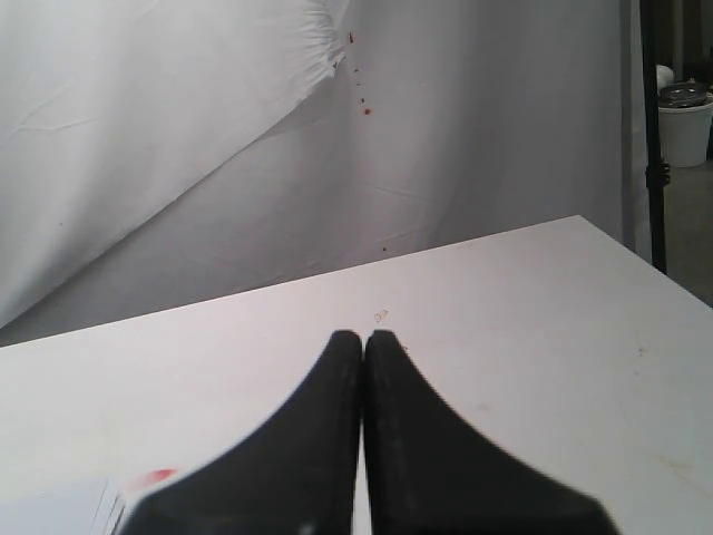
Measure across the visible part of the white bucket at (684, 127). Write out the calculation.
Physical size ~ 25.6 cm
Edge pixels: (685, 108), (685, 166)
Size in pixels = 166 - 108 = 58 px
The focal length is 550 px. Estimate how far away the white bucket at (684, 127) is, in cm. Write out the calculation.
Depth = focal length * physical size / size in pixels = 550 * 25.6 / 58 = 242.8 cm
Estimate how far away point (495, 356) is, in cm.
47.7
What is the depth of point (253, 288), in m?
0.998
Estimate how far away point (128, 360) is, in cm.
58.4
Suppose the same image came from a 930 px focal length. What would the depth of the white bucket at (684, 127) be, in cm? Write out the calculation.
Depth = focal length * physical size / size in pixels = 930 * 25.6 / 58 = 410.5 cm
